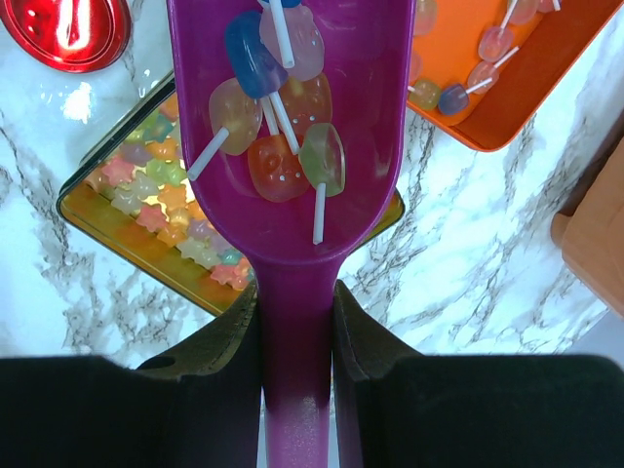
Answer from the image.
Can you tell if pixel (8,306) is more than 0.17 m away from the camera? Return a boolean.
true

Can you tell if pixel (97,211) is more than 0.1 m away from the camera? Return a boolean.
true

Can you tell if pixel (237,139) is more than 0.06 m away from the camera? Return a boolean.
true

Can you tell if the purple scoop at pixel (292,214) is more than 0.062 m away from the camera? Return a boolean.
true

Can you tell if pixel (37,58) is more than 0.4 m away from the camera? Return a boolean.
false

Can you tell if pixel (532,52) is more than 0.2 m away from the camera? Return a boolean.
true

